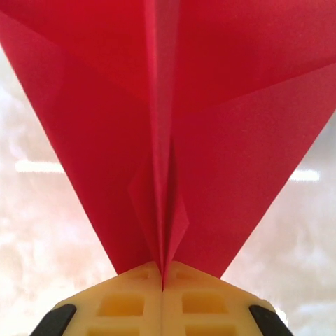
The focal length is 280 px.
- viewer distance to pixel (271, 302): 15.4cm.
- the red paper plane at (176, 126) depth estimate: 14.2cm.
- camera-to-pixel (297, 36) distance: 13.8cm.
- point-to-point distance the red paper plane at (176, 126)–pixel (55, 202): 8.5cm.
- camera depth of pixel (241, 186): 14.4cm.
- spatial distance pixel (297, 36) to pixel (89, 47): 10.5cm.
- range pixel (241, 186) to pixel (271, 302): 7.0cm.
